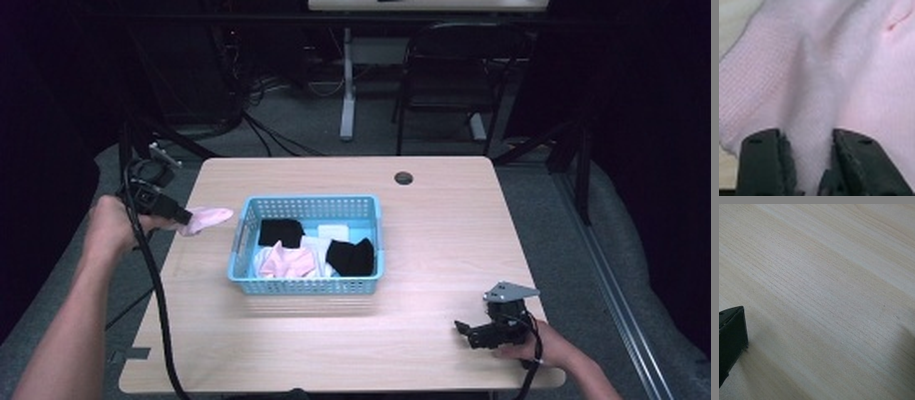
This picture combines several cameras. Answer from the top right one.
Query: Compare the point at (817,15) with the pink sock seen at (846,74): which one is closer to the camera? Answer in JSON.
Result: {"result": "pink sock seen at (846,74)"}
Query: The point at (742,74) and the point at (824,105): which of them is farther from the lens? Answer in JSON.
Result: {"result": "point at (742,74)"}
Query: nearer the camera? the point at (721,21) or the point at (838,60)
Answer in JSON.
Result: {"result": "point at (838,60)"}
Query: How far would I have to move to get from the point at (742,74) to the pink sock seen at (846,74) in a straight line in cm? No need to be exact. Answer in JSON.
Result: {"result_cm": 4}
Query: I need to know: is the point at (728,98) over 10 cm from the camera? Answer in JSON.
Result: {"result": true}
